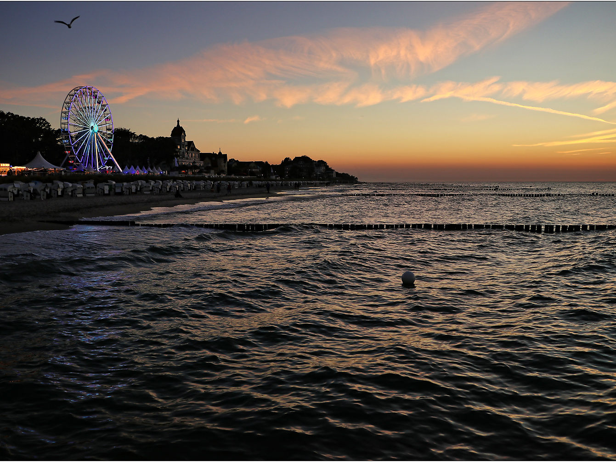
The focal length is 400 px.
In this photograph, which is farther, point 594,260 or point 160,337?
point 594,260

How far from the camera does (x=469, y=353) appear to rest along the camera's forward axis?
7150 mm

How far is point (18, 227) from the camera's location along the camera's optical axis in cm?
1827

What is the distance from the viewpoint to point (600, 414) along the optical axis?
212 inches

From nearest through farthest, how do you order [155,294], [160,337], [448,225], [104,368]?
[104,368], [160,337], [155,294], [448,225]

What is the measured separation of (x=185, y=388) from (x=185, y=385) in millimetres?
96

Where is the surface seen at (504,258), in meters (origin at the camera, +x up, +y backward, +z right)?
(-1.15, -16.60, 8.09)

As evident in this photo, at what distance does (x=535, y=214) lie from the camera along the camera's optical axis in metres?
42.3

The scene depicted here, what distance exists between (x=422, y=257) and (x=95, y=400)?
13498mm

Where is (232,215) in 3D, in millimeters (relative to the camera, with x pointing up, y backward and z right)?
(1239, -31092, -5957)

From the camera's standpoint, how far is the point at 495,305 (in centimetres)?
1010

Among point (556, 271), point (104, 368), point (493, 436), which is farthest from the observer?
point (556, 271)

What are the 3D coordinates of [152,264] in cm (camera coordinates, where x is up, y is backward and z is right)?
(-117, -1355, -538)

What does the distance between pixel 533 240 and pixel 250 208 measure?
24648 mm

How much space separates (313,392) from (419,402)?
1.47 metres

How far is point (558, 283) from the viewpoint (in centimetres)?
1264

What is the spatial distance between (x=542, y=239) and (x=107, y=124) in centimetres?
7137

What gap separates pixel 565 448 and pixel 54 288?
442 inches

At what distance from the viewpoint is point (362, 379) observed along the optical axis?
20.2 feet

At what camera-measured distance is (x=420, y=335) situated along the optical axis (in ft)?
26.2

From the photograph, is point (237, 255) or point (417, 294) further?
point (237, 255)

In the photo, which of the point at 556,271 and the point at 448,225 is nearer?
the point at 556,271

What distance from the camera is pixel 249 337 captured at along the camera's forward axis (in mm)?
7742
